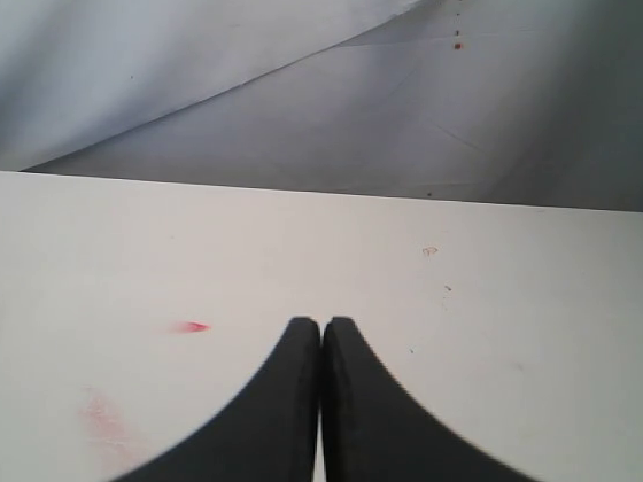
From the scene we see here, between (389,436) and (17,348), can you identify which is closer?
(389,436)

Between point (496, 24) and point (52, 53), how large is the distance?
70.7 centimetres

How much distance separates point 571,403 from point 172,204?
475 mm

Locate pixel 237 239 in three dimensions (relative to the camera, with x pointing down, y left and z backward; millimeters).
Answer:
(-2, 91, -606)

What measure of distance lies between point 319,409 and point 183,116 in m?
0.92

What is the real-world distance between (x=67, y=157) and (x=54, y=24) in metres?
0.23

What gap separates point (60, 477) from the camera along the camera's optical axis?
33.9cm

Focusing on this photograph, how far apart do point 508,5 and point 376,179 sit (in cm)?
34.4

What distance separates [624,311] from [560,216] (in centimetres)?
19.6

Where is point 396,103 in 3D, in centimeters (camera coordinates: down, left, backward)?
(-22.8, -12.5, -94.0)

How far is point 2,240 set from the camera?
23.12 inches

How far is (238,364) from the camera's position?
0.43m

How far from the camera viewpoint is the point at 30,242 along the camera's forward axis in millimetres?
585

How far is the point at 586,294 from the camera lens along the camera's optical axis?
0.53 m

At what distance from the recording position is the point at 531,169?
0.99 meters

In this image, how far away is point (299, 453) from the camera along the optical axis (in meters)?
0.07

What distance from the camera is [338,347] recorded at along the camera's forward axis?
0.10 metres

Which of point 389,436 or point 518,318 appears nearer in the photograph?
point 389,436

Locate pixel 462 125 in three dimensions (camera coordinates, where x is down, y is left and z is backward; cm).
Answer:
(-19.4, -23.7, -95.5)

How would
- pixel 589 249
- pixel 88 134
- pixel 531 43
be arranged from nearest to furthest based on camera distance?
pixel 589 249 → pixel 531 43 → pixel 88 134

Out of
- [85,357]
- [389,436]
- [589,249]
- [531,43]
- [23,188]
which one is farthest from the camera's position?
[531,43]

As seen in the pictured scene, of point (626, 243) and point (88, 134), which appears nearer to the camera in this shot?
point (626, 243)

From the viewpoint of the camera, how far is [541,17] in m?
0.86
